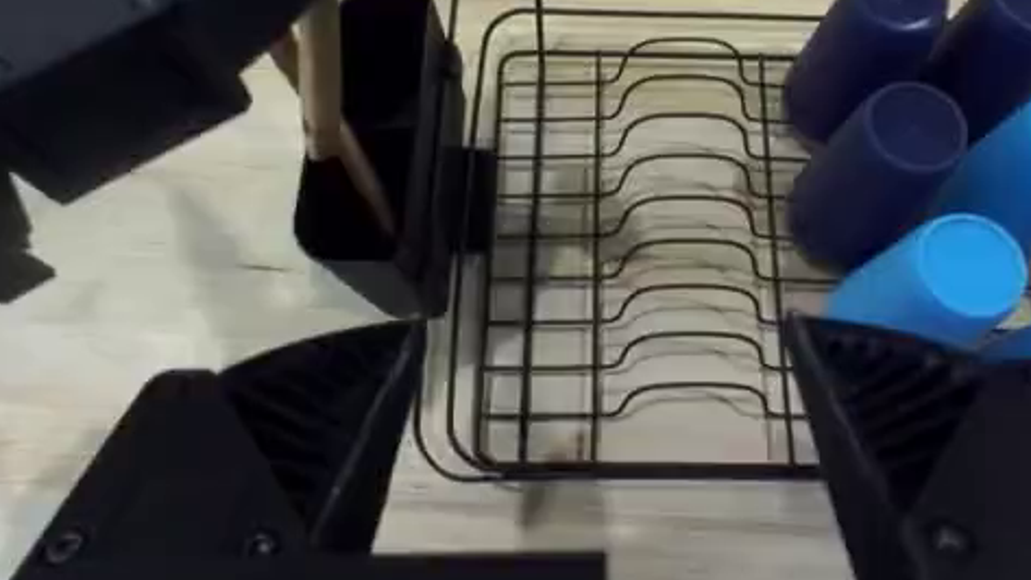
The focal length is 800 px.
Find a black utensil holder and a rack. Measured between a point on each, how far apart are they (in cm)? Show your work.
Black utensil holder: pixel (402, 64), depth ≈ 45.7 cm
Rack: pixel (611, 334), depth ≈ 47.7 cm
Difference in the image plane ≈ 19.8 cm
Depth difference = 47.7 − 45.7 = 2.0 cm
Distance = √(difference in the image plane² + depth difference²) = √(19.8² + 2.0²) = 19.9 cm
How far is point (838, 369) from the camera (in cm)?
16.3
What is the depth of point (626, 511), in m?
0.44
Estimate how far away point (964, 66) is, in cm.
44.7
